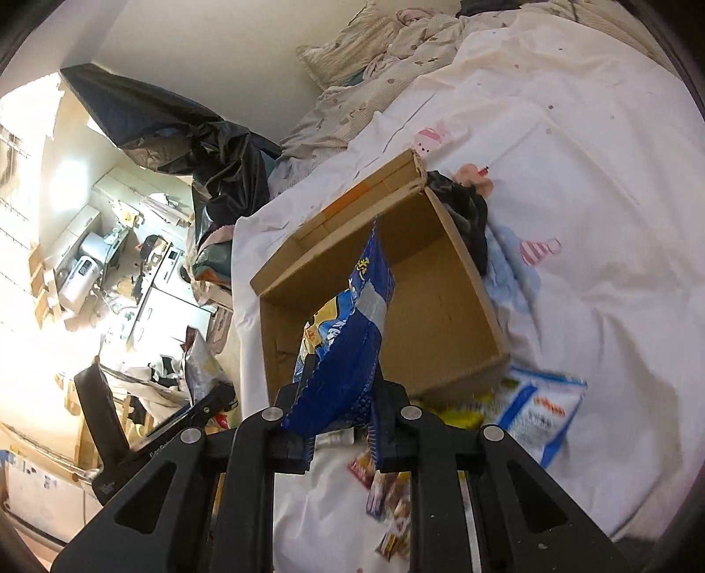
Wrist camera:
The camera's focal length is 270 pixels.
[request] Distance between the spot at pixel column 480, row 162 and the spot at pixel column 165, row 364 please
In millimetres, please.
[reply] 2587 millimetres
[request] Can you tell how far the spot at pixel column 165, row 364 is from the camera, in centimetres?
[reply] 200.6 centimetres
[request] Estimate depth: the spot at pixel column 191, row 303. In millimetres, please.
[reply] 2603 millimetres
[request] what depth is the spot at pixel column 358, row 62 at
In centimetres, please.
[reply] 103.3 centimetres
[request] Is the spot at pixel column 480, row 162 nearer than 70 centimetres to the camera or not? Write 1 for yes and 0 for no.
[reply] 1
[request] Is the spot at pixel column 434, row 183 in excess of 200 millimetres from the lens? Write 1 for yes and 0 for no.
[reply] 1
